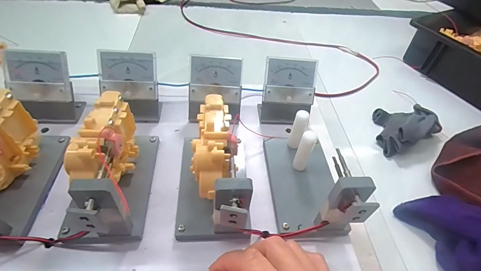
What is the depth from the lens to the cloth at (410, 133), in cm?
45.8
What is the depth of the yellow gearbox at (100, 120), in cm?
25.0
